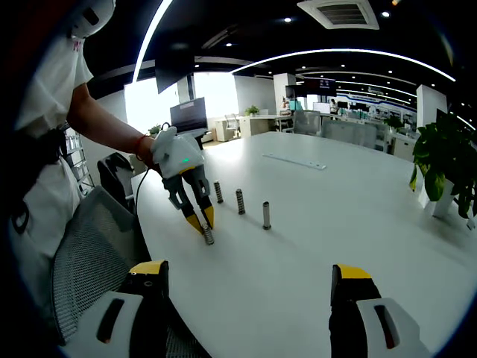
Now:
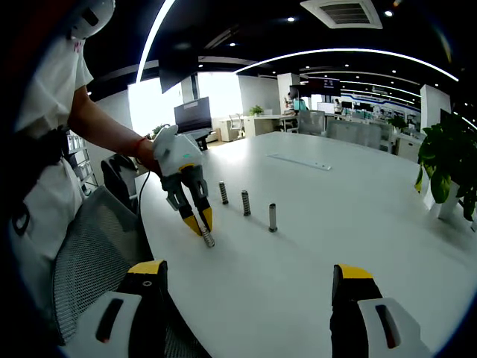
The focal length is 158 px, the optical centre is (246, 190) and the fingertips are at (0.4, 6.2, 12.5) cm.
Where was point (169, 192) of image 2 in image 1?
[170, 191]
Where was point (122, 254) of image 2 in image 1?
[119, 254]
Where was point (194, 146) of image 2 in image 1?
[193, 148]
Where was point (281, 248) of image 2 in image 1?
[278, 247]
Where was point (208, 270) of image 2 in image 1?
[204, 267]
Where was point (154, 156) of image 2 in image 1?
[154, 160]
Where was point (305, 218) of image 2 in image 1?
[300, 216]
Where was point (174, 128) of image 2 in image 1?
[173, 130]
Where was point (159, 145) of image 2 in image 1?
[158, 148]
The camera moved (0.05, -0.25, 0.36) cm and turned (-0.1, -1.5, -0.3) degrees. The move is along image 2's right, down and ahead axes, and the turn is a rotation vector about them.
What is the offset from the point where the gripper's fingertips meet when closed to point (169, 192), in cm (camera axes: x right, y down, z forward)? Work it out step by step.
In image 1: (170, 191)
Lens distortion: small
Corrected for the turn = (170, 191) rotated by (0.1, 1.5, 0.3) degrees = (175, 190)
Shift in x = 175 - 169 = 6 px, too small to triangulate
Depth ≈ 26.2 cm
Right of the camera ≈ -13.8 cm
Down from the camera ≈ 0.2 cm
From the fingertips = (right, down, depth) - fingertips = (-13.8, 0.2, 26.2) - (0.4, 6.2, 12.5) = (-14.2, -6.0, 13.7) cm
Between the fingers? no
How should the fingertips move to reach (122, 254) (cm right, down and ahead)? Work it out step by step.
In image 1: (119, 254)
Lens distortion: too large to triangulate
Depth ≈ 21.7 cm
Right of the camera ≈ -23.8 cm
Down from the camera ≈ 12.3 cm
From the fingertips = (right, down, depth) - fingertips = (-23.8, 12.3, 21.7) - (0.4, 6.2, 12.5) = (-24.2, 6.1, 9.2) cm
Between the fingers? no
